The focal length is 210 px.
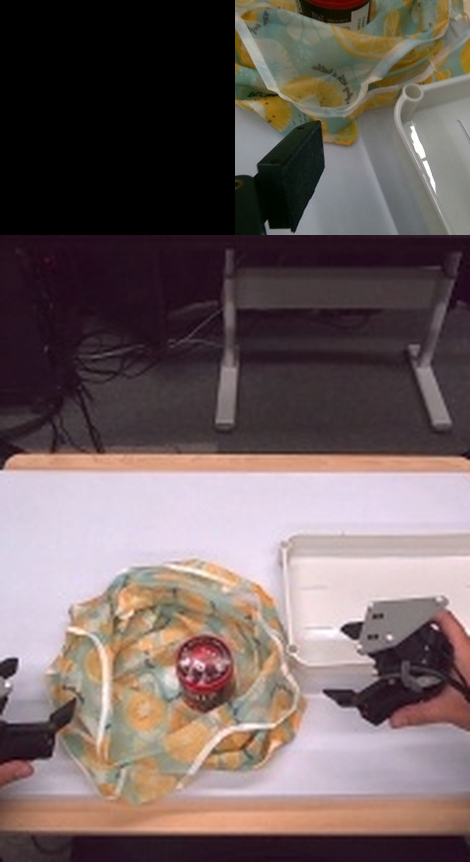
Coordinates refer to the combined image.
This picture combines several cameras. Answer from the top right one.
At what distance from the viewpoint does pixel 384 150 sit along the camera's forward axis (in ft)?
0.574

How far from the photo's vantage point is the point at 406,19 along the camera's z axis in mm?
216

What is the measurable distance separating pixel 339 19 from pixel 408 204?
0.500ft

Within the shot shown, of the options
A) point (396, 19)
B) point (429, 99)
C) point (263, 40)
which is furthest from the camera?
point (396, 19)

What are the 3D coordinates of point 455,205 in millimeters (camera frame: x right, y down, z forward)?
(81, 69, 158)

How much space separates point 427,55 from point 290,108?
0.384 ft

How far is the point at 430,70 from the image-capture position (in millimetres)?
174

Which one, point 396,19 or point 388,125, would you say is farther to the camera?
point 396,19

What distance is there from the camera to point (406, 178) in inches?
6.50

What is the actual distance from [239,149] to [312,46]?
96mm

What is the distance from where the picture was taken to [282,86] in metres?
0.152

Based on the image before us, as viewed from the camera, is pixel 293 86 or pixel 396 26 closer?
pixel 293 86

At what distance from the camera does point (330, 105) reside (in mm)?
160

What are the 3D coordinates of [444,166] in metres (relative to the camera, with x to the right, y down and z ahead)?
(0.078, 0.041, 0.170)

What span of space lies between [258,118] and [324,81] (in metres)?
0.067

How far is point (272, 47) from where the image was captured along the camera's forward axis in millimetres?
149

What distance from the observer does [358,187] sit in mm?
163
